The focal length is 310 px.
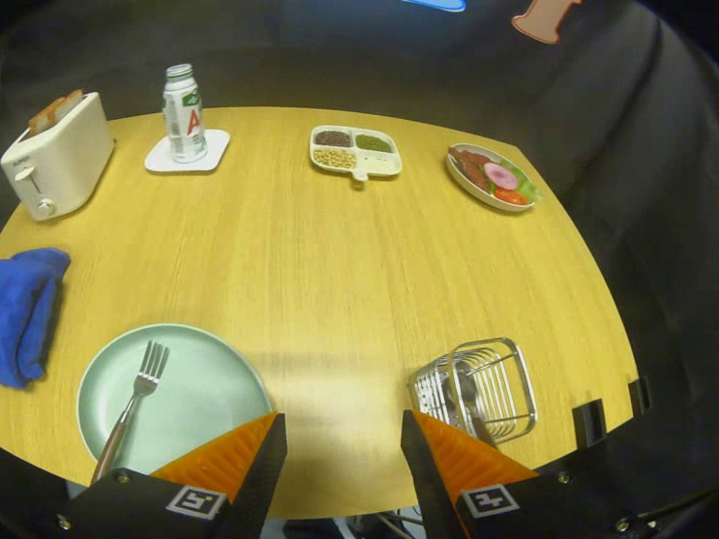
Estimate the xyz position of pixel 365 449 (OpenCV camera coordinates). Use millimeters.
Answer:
(7, 194, 248)

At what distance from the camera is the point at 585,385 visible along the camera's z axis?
31.6 centimetres

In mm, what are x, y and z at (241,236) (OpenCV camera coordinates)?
(-144, -48, 361)

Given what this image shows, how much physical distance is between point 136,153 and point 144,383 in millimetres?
444

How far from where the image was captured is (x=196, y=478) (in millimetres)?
70

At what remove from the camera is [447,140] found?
0.611 metres

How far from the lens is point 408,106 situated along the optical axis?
23.45 inches

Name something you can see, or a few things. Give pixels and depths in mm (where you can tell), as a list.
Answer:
- bottle [185,113]: 324 mm
- folded blue cloth [11,314]
- pale green plate [206,389]: 245 mm
- fork [129,413]: 203 mm
- wire cutlery holder [479,387]
- divided snack dish [356,150]: 489 mm

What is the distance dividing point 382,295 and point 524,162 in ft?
1.942

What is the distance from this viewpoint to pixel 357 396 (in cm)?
28.0

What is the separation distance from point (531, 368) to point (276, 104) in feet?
2.321

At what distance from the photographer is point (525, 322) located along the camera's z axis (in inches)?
14.22

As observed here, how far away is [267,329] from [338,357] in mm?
79

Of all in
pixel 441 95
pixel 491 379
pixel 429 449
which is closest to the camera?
pixel 429 449

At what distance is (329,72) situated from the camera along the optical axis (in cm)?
49.8

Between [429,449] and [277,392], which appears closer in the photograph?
[429,449]

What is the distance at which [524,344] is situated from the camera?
342mm

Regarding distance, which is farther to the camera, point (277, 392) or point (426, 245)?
point (426, 245)
